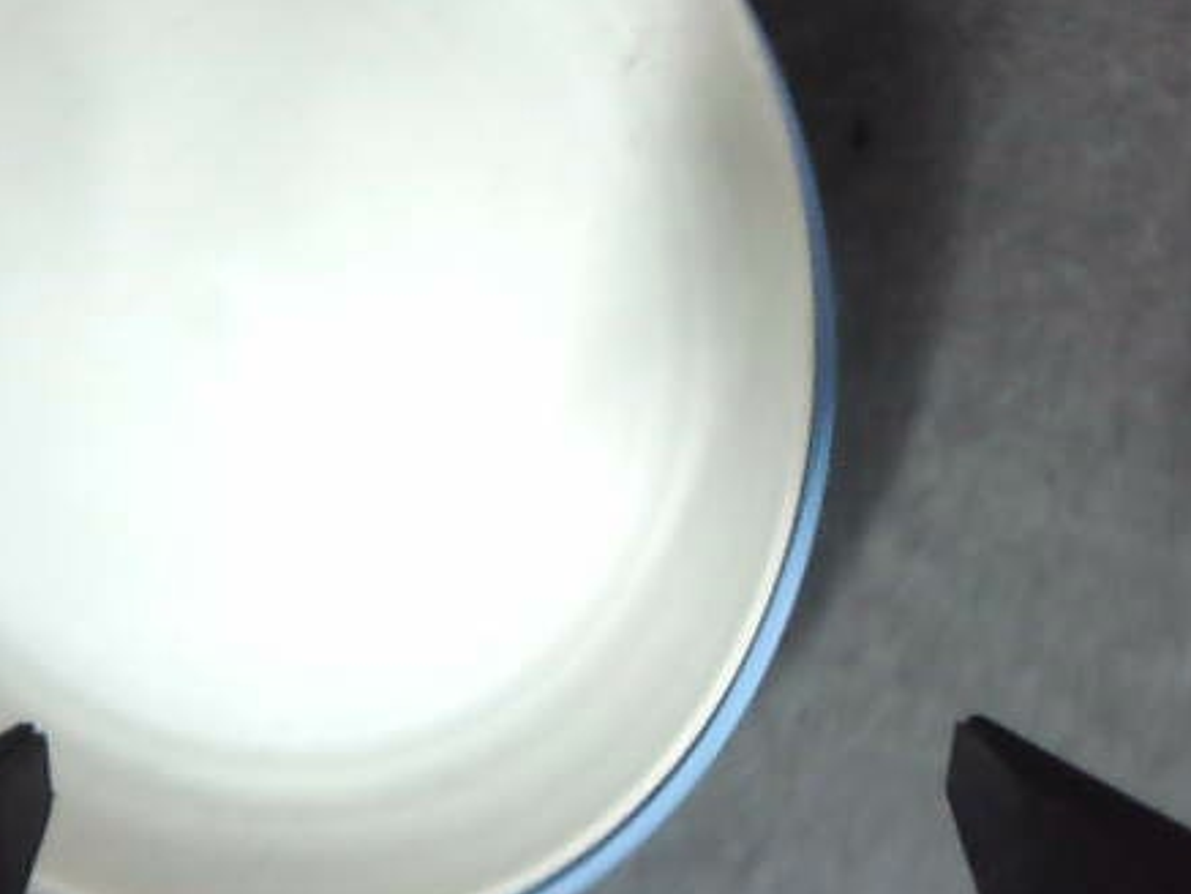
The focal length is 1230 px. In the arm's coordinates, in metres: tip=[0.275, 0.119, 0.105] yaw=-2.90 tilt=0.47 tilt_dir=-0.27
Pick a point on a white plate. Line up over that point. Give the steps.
White plate: at (219, 320)
Spot straight below the gripper: (687, 601)
Offset right in the image: about -0.087 m
Offset up in the image: about 0.041 m
Image right, in the arm's axes = (cos(yaw), sin(yaw)) = (cos(-2.90), sin(-2.90)) = (-0.971, -0.239)
Image up, in the arm's axes = (-sin(yaw), cos(yaw)) = (0.239, -0.971)
Move = offset right * image right + offset up * image up = -0.087 * (-0.971, -0.239) + 0.041 * (0.239, -0.971) = (0.094, -0.019) m
New position = tip + move = (0.275, 0.119) + (0.094, -0.019) = (0.369, 0.100) m
Length of the move = sqrt(0.094^2 + (-0.019)^2) = 0.096 m
Lined up before the move (within 0.02 m)? 0.096 >= 0.02, so no
